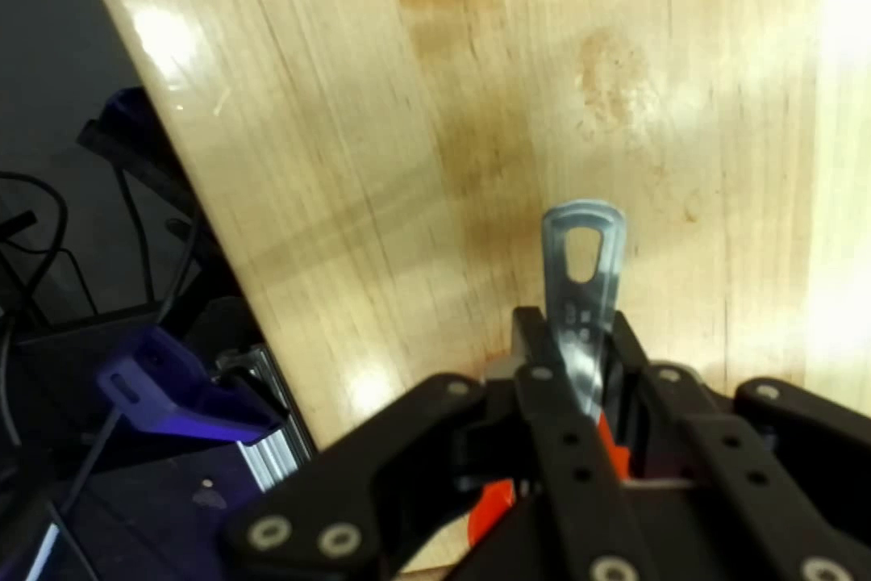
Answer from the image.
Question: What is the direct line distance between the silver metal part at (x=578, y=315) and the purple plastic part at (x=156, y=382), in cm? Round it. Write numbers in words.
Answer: seventeen centimetres

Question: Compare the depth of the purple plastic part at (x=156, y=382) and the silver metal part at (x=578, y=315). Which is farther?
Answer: the purple plastic part

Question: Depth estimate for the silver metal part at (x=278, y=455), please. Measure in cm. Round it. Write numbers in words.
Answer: thirty-one centimetres

